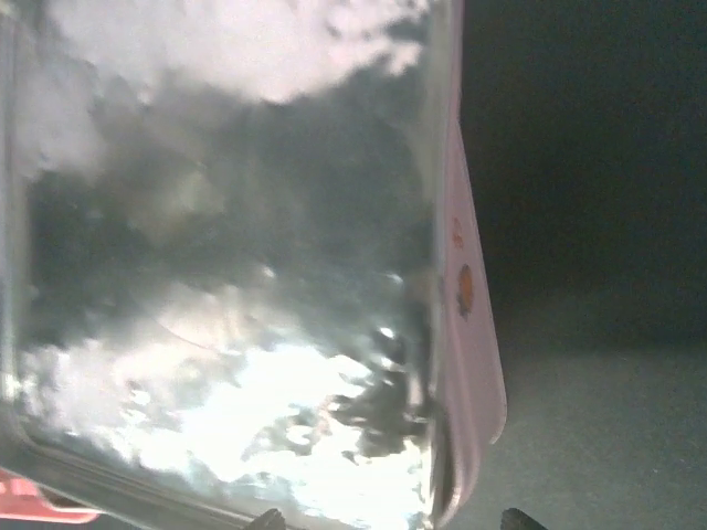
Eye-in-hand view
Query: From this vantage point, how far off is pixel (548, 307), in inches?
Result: about 6.2in
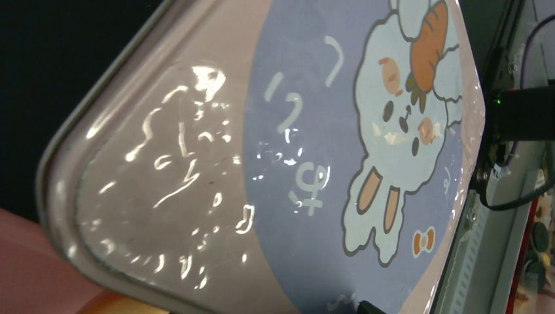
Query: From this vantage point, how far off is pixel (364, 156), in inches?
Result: about 4.0in
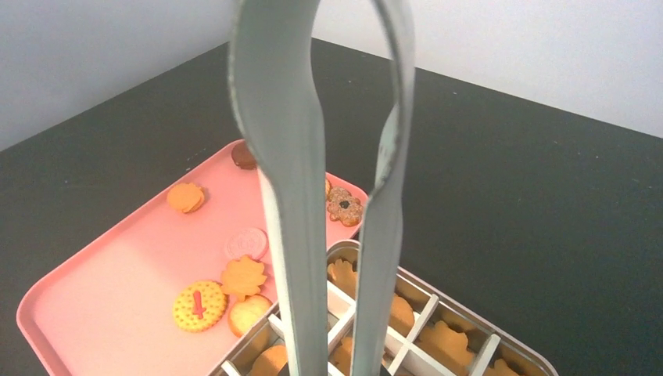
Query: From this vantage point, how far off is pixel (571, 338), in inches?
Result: about 10.7in
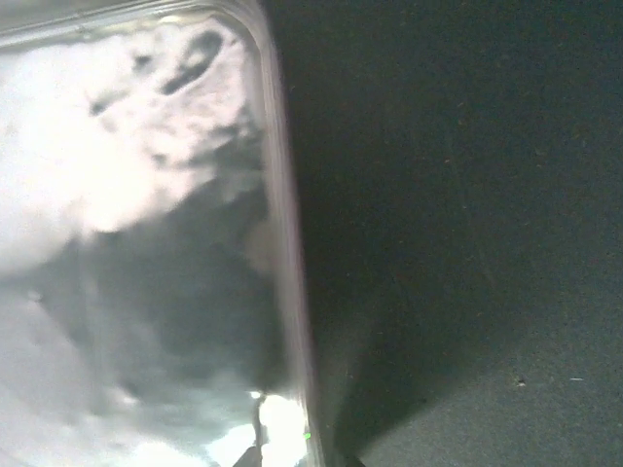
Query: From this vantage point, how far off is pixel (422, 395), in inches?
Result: about 4.1in
